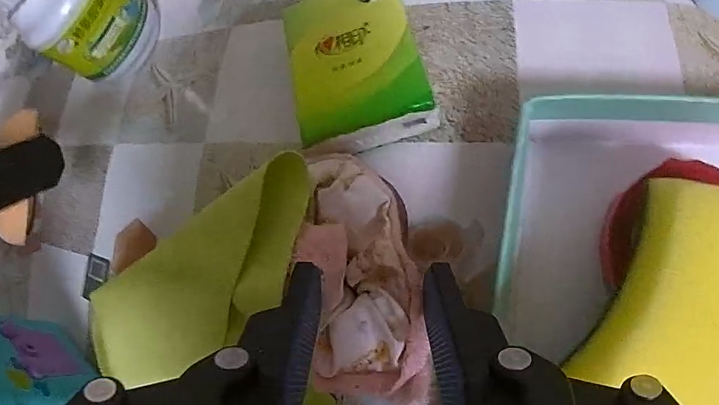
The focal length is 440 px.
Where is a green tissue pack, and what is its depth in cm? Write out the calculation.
Location: (356, 55)
Endpoints: (290, 74), (414, 37)
Span in the image = sqrt((414 - 290)**2 + (74 - 37)**2) = 129 px
Actual span ~ 4.6 cm
Distance from the camera = focal length * actual span / span in the image = 440 * 4.6 / 129 = 15.7 cm
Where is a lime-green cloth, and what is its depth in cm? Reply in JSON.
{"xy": [201, 292], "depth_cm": 12.9}
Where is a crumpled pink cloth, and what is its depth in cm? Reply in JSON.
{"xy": [367, 220], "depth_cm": 13.6}
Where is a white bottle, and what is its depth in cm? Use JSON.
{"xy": [86, 11], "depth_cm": 17.4}
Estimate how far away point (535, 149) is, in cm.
14.2
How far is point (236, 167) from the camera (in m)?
0.182
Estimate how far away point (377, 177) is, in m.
0.146
